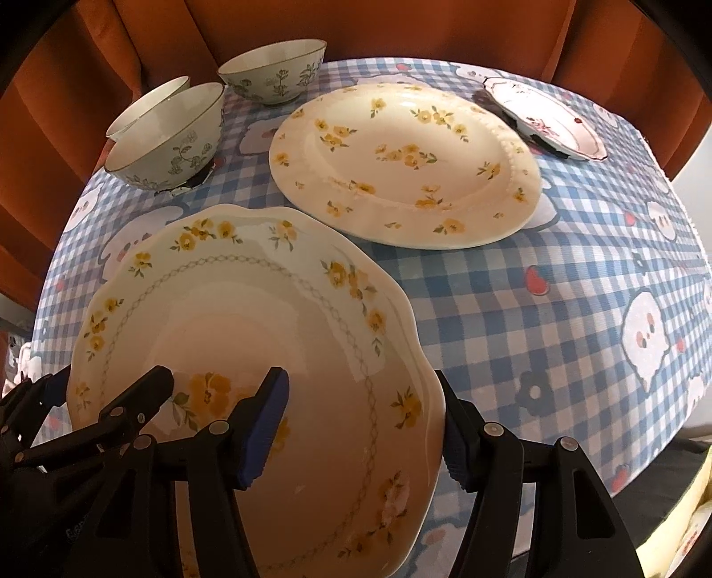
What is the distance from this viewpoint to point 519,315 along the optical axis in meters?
0.153

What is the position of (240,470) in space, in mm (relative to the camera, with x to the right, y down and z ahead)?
(-30, 44, 59)

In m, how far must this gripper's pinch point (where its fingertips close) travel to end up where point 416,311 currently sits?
0.055

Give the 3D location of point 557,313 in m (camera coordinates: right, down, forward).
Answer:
(0.141, 0.006, 0.152)

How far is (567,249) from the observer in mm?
169

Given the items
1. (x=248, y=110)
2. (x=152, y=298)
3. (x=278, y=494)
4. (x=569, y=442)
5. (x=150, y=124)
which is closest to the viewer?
(x=569, y=442)

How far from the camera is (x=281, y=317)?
13.0cm

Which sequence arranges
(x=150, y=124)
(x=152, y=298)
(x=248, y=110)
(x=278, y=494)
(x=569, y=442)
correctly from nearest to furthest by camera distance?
(x=569, y=442) < (x=278, y=494) < (x=152, y=298) < (x=150, y=124) < (x=248, y=110)

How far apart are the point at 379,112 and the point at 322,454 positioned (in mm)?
269

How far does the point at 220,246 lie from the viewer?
13.3cm

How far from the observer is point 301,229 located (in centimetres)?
12.0

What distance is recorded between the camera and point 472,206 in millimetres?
147

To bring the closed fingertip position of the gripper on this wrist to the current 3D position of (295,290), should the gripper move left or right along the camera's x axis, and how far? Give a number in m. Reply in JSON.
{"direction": "left", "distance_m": 0.029}

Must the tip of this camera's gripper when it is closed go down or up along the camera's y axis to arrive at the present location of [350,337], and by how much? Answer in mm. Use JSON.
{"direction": "up", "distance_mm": 22}

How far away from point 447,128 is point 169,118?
27.5 cm

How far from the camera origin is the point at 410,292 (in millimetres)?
160

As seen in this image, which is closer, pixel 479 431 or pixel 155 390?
pixel 479 431

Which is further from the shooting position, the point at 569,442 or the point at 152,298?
the point at 152,298

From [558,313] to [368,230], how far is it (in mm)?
142

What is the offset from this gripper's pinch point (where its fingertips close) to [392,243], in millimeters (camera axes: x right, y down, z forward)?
(19, -68, 6)

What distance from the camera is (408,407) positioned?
0.304 feet

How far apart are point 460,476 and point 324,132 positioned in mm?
239

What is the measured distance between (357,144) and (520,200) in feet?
0.450

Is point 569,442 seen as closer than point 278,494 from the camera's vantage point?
Yes

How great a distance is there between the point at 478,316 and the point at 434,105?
202mm

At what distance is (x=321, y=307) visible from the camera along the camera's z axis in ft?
0.408

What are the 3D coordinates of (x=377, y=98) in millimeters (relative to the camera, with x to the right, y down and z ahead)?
(22, -195, 203)
